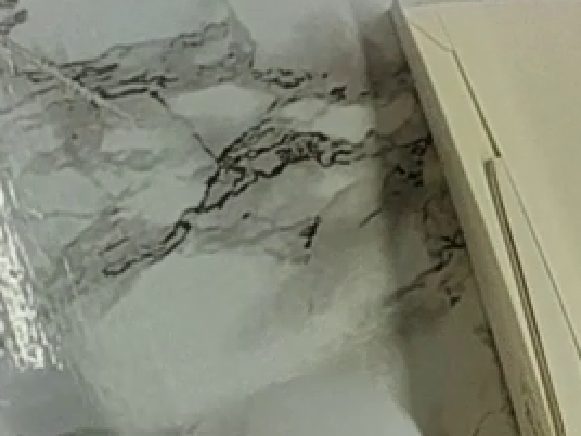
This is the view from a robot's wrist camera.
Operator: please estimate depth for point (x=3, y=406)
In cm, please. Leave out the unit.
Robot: 12.9
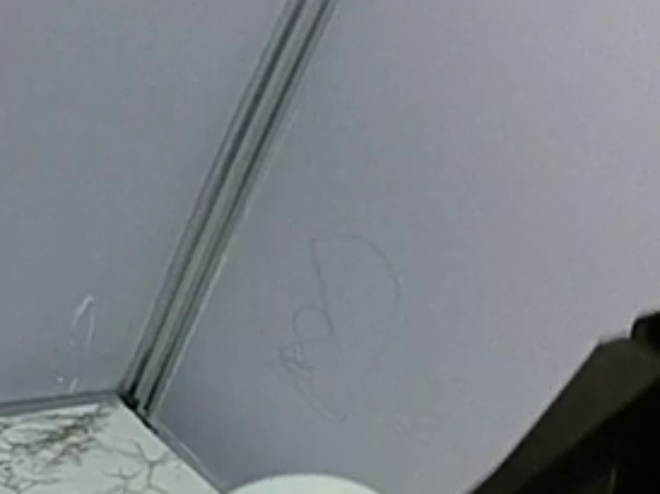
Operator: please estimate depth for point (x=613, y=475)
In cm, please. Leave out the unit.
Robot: 16.1
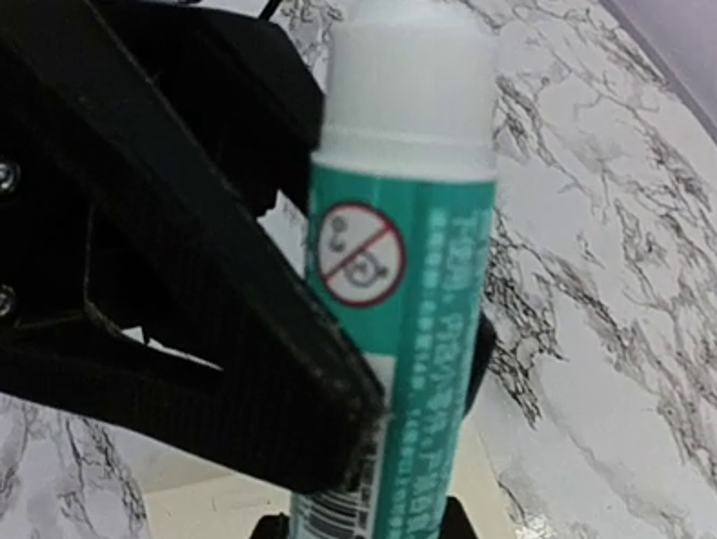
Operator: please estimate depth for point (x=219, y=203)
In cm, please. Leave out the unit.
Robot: 6.8
